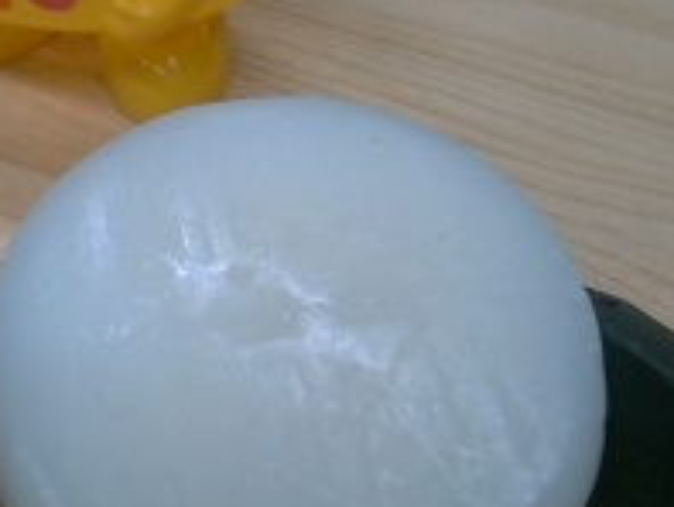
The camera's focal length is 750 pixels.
I want to know how far the point at (590, 97) is from the camera.
(1) 19.6 cm
(2) 39.0 cm
(3) 77.7 cm
(4) 9.8 cm
1
Let me know the depth of the white ball near (285, 399).
(1) 12.1 cm
(2) 40.1 cm
(3) 6.6 cm
(4) 22.0 cm
3
Farther one, the point at (193, 193) or the point at (261, 56)?
(1) the point at (261, 56)
(2) the point at (193, 193)
1
distance from camera to the point at (501, 323)?
(1) 15.7 cm
(2) 7.5 cm
(3) 32.8 cm
(4) 3.6 cm
2
Depth estimate for the point at (230, 138), please.
(1) 7.9 cm
(2) 4.2 cm
1
If you measured straight from the point at (230, 138) to the white ball near (285, 399) with a ruler, what would you get?
(1) 0.8 cm
(2) 1.5 cm
(3) 5.6 cm
(4) 2.9 cm
4
In this picture, how far from the camera is the point at (179, 354)?
(1) 2.8 cm
(2) 6.7 cm
(3) 4.3 cm
2
In the actual world, the point at (179, 354) is how far from the point at (501, 323)?
(1) 30.2 cm
(2) 3.1 cm
(3) 14.1 cm
(4) 6.6 cm
2
